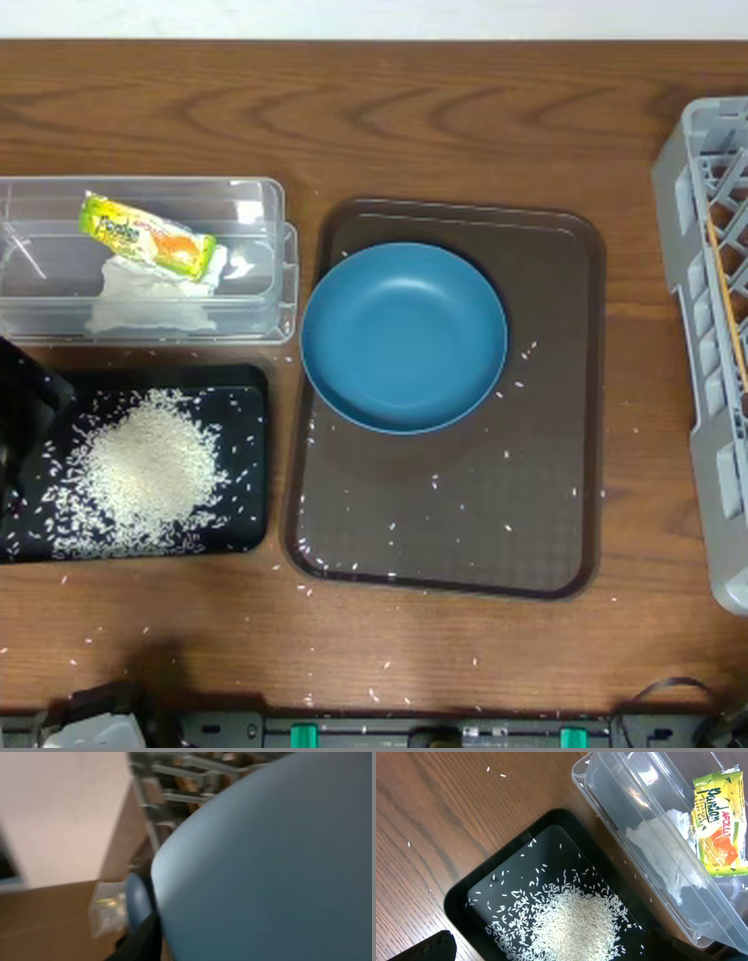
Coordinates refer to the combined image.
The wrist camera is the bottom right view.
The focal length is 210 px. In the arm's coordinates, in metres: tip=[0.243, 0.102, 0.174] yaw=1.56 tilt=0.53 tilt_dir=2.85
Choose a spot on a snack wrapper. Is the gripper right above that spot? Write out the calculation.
Snack wrapper: pixel (721, 822)
Where the gripper would land: (525, 900)
Offset right in the picture: about 0.238 m
Offset up in the picture: about 0.100 m
Picture right, in the arm's axes = (cos(yaw), sin(yaw)) = (cos(1.56), sin(1.56)) = (0.011, 1.000)
Picture up, in the arm's axes = (-sin(yaw), cos(yaw)) = (-1.000, 0.011)
Move = offset right * picture right + offset up * picture up = 0.238 * (0.011, 1.000) + 0.100 * (-1.000, 0.011) = (-0.097, 0.239) m
Goal = tip + move = (0.243, 0.102) + (-0.097, 0.239) = (0.146, 0.341) m
Distance to move = sqrt((-0.097)^2 + 0.239^2) = 0.258 m
Lined up (within 0.02 m)? 0.258 >= 0.02, so no
